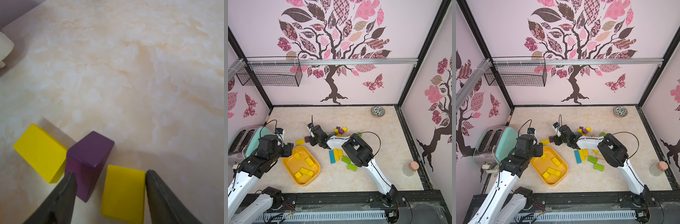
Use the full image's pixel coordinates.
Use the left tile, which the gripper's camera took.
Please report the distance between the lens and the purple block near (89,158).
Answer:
0.106 m
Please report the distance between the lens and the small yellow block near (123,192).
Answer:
0.093 m
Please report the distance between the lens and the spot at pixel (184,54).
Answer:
0.175 m
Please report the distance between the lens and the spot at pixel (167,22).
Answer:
0.208 m
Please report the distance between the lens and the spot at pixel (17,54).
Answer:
0.227 m
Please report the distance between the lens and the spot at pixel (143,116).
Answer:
0.145 m
